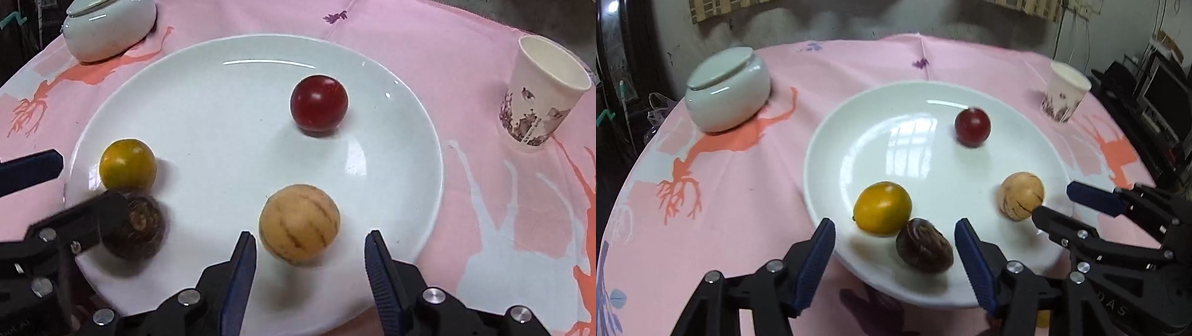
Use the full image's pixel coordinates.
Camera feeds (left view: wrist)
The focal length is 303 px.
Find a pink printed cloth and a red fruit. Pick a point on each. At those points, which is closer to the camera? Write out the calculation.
Pink printed cloth: pixel (538, 210), depth ≈ 17.8 cm
Red fruit: pixel (318, 104), depth ≈ 19.9 cm
Compare the depths: 17.8 < 19.9
Answer: pink printed cloth
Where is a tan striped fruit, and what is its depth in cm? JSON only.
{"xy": [298, 224], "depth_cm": 13.3}
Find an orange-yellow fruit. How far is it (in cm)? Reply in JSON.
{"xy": [127, 164], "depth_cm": 15.7}
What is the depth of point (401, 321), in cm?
6.9
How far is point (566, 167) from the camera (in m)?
0.201
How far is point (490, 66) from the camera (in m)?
0.284
